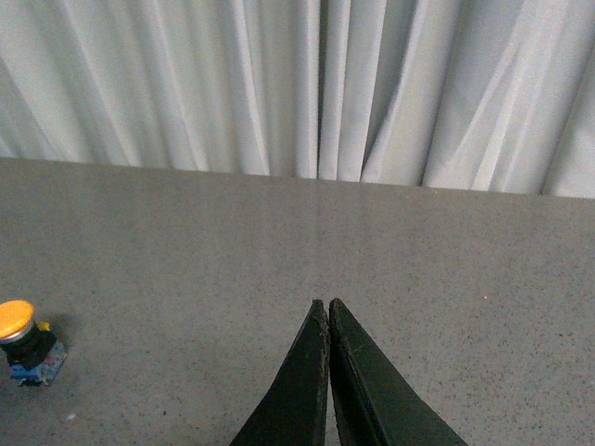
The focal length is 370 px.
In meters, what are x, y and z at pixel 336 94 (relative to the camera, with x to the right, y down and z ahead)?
(0.055, -0.190, 0.528)

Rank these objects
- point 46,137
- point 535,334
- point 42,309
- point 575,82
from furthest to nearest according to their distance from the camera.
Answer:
point 46,137, point 575,82, point 42,309, point 535,334

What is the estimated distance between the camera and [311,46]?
502 mm

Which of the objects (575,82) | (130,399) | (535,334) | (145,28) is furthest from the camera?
(145,28)

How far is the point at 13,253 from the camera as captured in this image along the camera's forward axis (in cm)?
46.8

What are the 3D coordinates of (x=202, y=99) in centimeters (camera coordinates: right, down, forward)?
(-16.0, -21.3, 61.7)

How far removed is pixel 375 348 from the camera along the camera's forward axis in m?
0.078

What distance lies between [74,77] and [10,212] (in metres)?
0.247

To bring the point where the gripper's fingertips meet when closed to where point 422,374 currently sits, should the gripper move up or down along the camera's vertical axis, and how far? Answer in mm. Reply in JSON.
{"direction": "down", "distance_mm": 102}

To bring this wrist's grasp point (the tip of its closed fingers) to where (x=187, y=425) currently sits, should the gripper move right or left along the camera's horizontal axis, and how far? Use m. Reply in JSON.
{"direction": "left", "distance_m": 0.092}

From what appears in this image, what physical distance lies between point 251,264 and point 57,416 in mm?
228

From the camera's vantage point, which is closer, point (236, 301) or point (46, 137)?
point (236, 301)

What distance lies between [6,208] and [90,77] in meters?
0.243

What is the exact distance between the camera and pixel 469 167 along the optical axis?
1.791 ft

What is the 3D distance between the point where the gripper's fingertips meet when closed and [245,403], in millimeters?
230

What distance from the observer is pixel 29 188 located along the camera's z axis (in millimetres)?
625

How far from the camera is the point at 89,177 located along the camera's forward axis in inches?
25.67

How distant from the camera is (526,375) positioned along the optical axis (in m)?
0.308

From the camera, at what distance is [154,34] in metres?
0.536

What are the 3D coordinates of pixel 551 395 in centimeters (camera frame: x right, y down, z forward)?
(20.3, 13.4, 29.2)

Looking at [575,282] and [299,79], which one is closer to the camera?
[575,282]

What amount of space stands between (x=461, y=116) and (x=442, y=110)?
3.0 cm

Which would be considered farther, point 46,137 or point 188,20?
point 46,137

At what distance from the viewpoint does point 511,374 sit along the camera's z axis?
12.15 inches

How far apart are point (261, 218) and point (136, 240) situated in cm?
17.0

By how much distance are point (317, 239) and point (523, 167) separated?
34.0 centimetres

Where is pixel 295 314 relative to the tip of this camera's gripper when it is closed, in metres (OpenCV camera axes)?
(-0.010, 0.065, 0.270)
